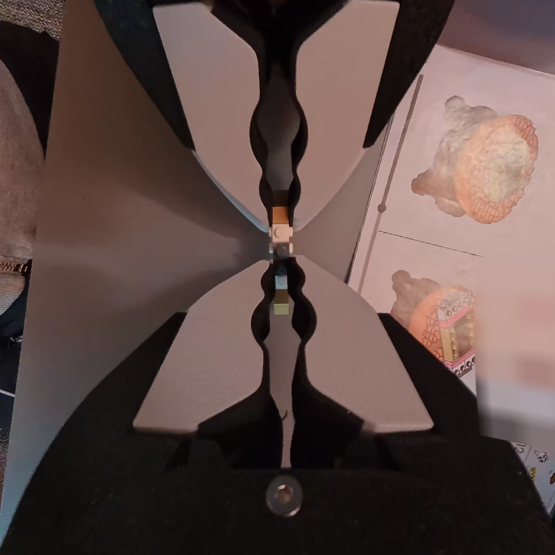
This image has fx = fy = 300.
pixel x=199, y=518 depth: 4.6 centimetres
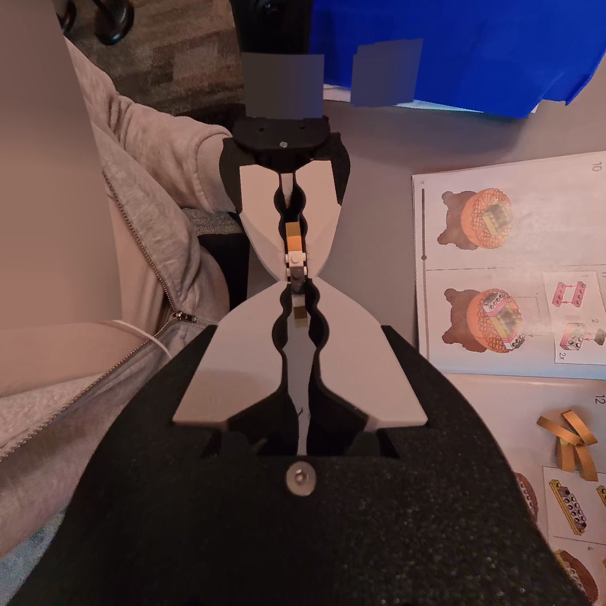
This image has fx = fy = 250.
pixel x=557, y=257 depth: 22.3 centimetres
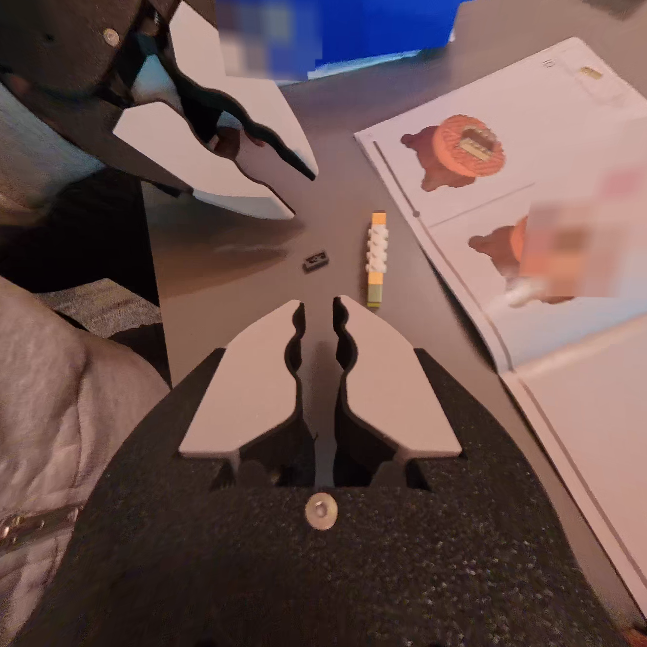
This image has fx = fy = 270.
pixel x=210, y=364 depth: 8.7 centimetres
